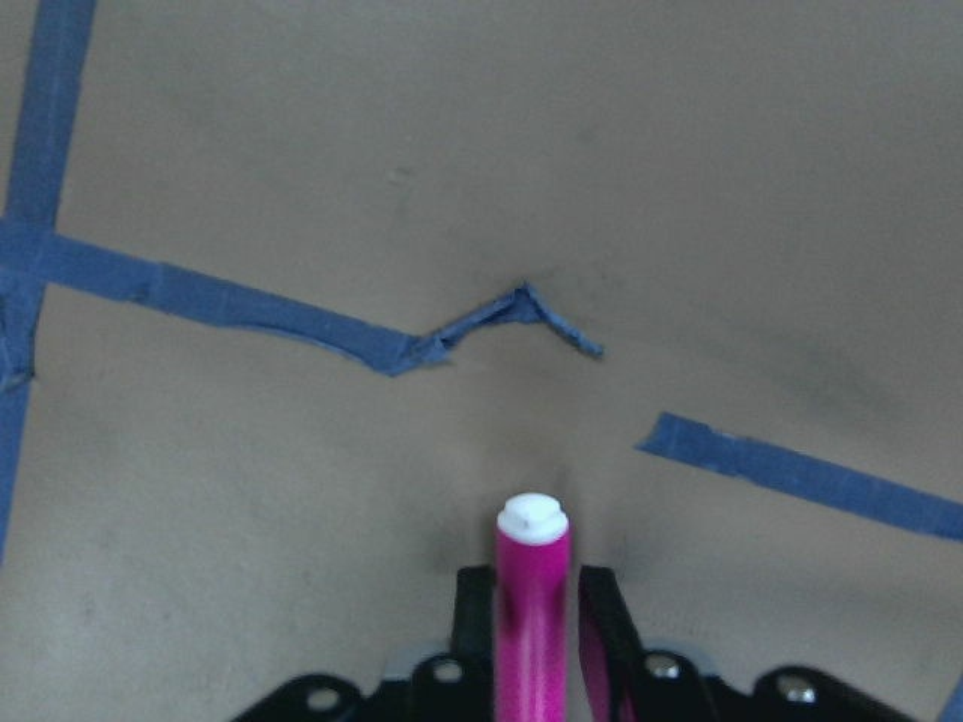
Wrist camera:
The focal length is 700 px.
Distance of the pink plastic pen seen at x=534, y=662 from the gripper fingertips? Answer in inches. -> I estimate 0.6 in.
